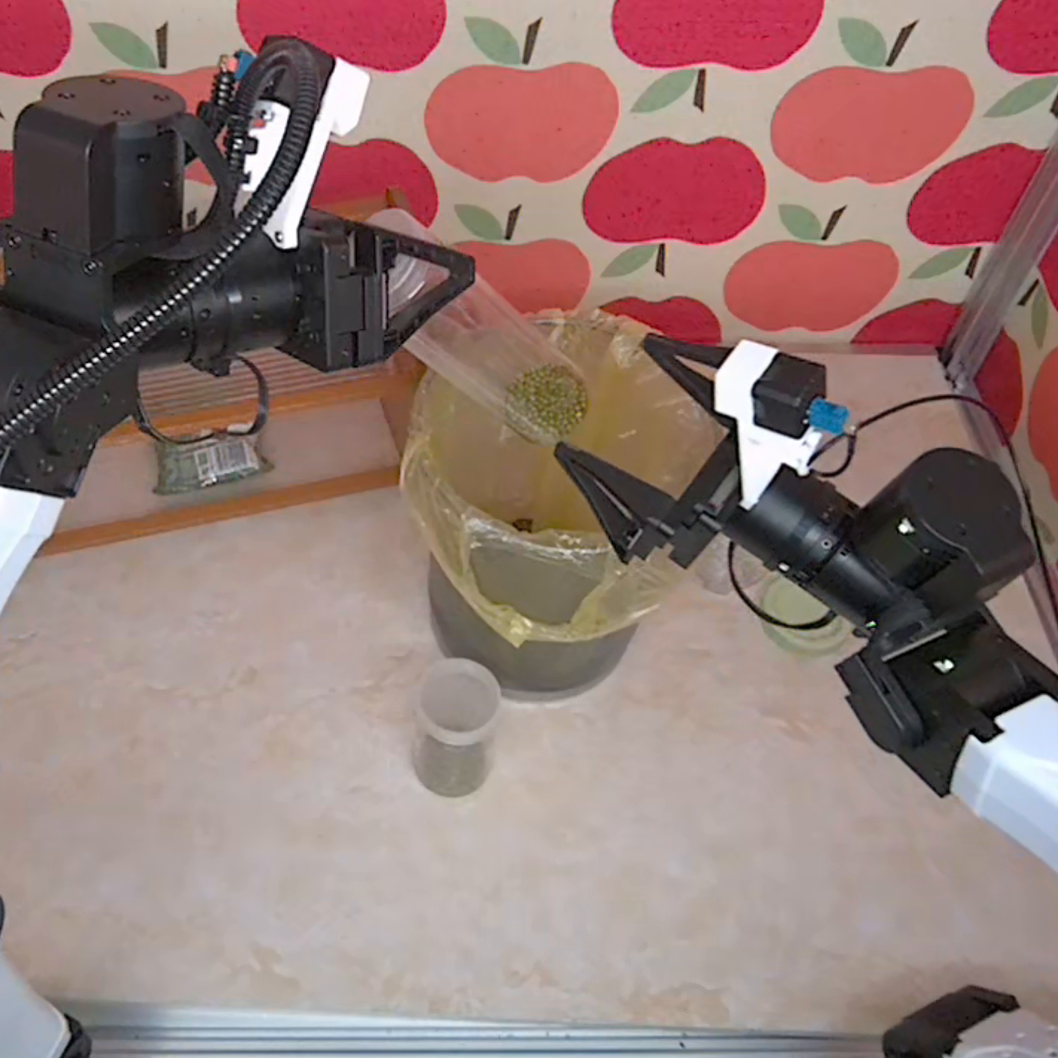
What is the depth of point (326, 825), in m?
0.892
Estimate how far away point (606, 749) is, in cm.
93.9
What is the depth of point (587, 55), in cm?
101.0
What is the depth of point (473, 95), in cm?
103.7
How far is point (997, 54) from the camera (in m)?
1.000
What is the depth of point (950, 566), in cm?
52.5
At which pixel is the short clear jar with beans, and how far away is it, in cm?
(457, 729), 82.2 cm
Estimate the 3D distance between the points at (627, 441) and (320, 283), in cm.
42.5
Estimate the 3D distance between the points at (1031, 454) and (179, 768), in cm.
93.0
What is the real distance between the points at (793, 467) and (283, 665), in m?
0.529
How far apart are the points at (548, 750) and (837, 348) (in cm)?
64.9
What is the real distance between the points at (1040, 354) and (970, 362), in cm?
11.8
